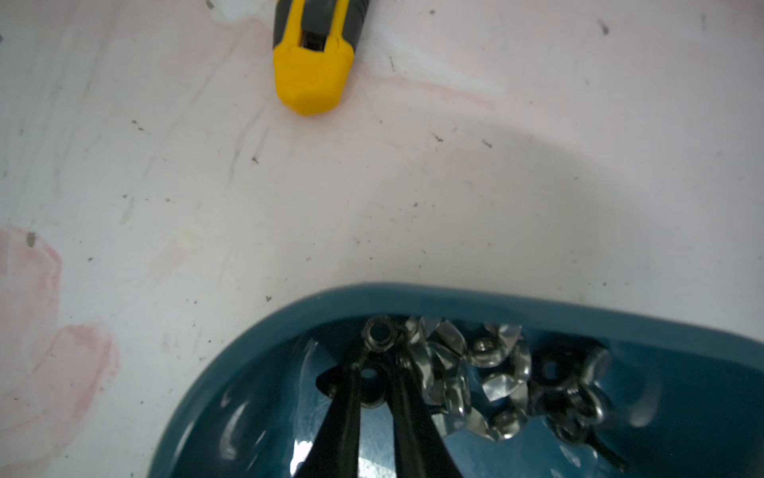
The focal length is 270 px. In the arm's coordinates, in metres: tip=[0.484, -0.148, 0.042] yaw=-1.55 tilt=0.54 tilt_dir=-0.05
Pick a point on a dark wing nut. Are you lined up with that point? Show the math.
Dark wing nut: at (369, 383)
Going straight down, the gripper lands at: (376, 372)
Gap right in the picture ≈ -0.003 m
Gap up in the picture ≈ -0.004 m
Picture right, in the arm's axes = (cos(yaw), sin(yaw)) = (cos(-1.55), sin(-1.55)) = (0.021, -1.000)
Picture up, in the arm's axes = (-sin(yaw), cos(yaw)) = (1.000, 0.021)
Move = gap right · picture right + gap up · picture up = -0.003 · (0.021, -1.000) + (-0.004) · (1.000, 0.021) = (-0.004, 0.003) m
Target = tip + move = (0.484, -0.148) + (-0.004, 0.003) = (0.480, -0.145) m
Length of the move = √((-0.004)² + 0.003²) = 0.005 m
Lined up (within 0.02 m)? 0.005 < 0.02, so yes
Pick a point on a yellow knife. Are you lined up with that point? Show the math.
Yellow knife: at (312, 62)
Going straight down, the gripper lands at: (376, 372)
Gap right in the picture ≈ -0.025 m
Gap up in the picture ≈ 0.114 m
Picture right, in the arm's axes = (cos(yaw), sin(yaw)) = (cos(-1.55), sin(-1.55)) = (0.021, -1.000)
Picture up, in the arm's axes = (-sin(yaw), cos(yaw)) = (1.000, 0.021)
Move = gap right · picture right + gap up · picture up = -0.025 · (0.021, -1.000) + 0.114 · (1.000, 0.021) = (0.113, 0.027) m
Target = tip + move = (0.484, -0.148) + (0.113, 0.027) = (0.597, -0.121) m
Length of the move = √(0.113² + 0.027²) = 0.116 m
Lined up (within 0.02 m)? 0.116 ≥ 0.02, so no
